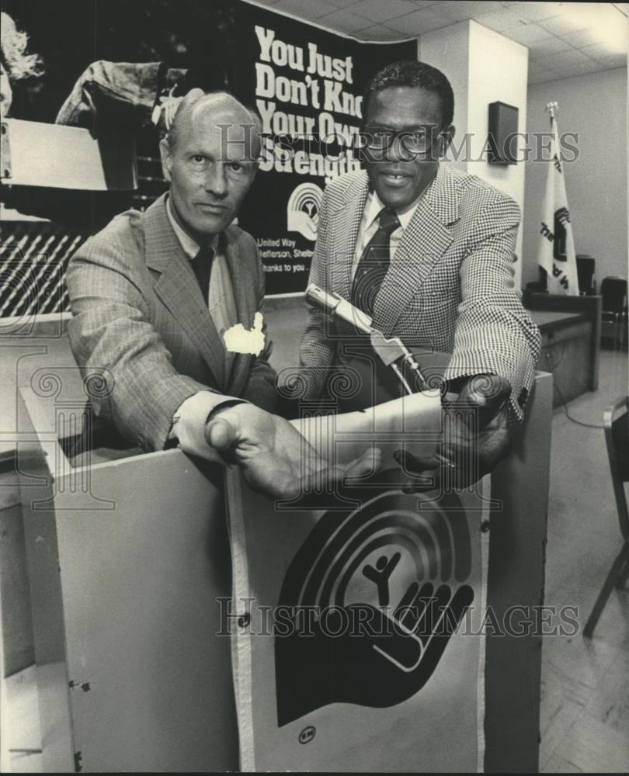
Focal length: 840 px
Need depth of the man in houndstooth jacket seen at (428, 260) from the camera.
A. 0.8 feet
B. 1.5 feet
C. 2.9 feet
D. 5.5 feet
D
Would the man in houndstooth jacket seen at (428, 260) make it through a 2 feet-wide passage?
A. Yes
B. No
A
